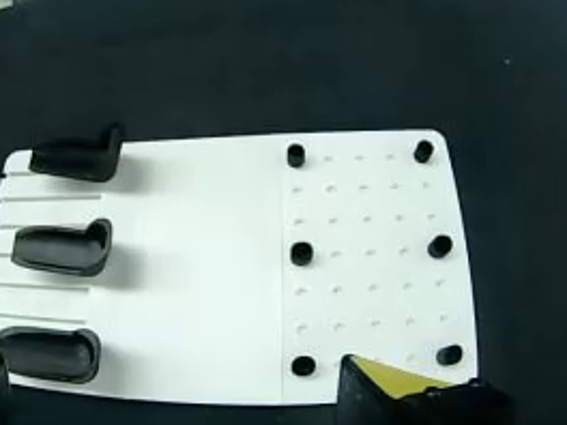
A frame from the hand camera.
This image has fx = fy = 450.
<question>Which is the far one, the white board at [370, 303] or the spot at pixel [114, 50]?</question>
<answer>The spot at pixel [114, 50].</answer>
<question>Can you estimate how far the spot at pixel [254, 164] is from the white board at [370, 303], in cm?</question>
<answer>~10.8 centimetres.</answer>
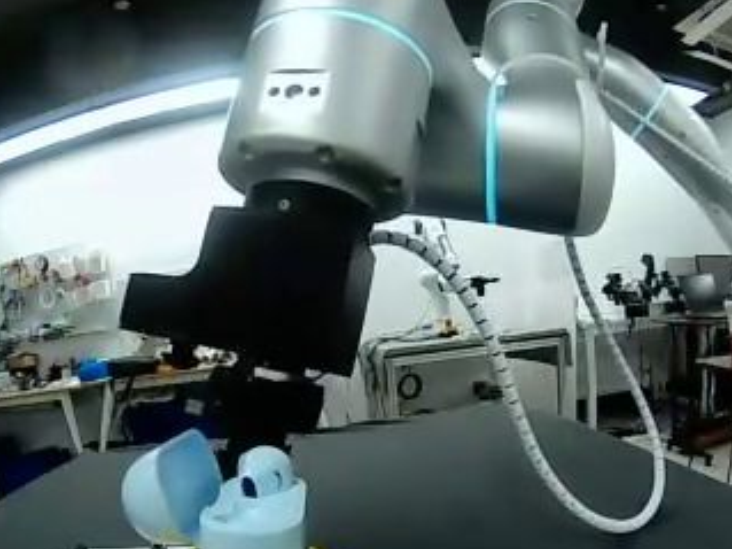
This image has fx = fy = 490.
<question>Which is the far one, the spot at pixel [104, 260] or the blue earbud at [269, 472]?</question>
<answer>The spot at pixel [104, 260].</answer>
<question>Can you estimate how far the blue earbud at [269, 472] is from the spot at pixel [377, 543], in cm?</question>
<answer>~22.3 centimetres.</answer>
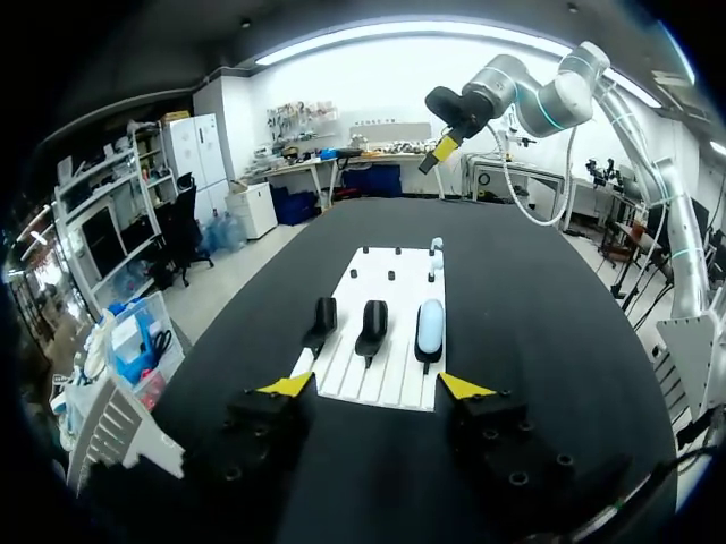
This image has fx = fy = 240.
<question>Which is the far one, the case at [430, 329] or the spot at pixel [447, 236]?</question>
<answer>The spot at pixel [447, 236].</answer>
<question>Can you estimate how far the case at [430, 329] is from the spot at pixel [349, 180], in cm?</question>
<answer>~286.8 centimetres.</answer>
